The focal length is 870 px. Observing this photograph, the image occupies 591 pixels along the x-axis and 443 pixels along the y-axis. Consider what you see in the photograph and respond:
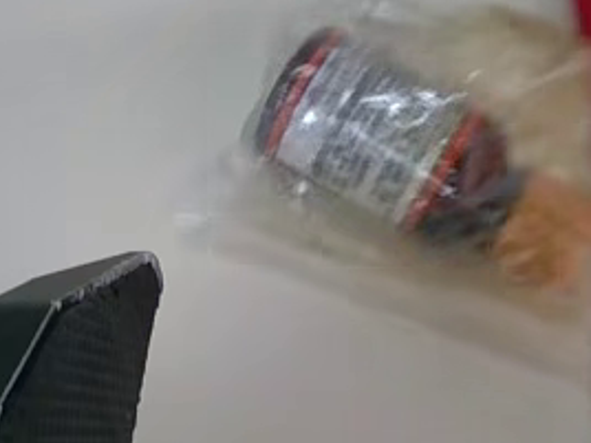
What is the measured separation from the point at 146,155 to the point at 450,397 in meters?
0.065

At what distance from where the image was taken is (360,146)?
143 millimetres

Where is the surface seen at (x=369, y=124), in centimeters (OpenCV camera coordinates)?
(1.3, -1.6, 14.5)

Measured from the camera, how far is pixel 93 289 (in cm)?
8.3

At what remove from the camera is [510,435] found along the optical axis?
134 millimetres

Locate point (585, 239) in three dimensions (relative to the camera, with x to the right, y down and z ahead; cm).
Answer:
(4.7, 0.3, 13.6)

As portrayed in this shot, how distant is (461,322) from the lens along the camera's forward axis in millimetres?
141

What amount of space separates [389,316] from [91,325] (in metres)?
0.069

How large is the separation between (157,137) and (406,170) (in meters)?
0.044

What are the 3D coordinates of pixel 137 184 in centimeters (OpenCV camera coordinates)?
(-2.6, -0.6, 14.7)

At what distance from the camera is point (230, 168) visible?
5.90 inches

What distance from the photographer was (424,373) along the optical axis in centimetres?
13.7

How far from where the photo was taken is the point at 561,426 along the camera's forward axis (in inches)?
5.29

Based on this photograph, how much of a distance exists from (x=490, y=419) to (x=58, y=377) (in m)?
0.082

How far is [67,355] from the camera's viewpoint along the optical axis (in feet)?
0.246

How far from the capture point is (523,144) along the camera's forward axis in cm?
13.8
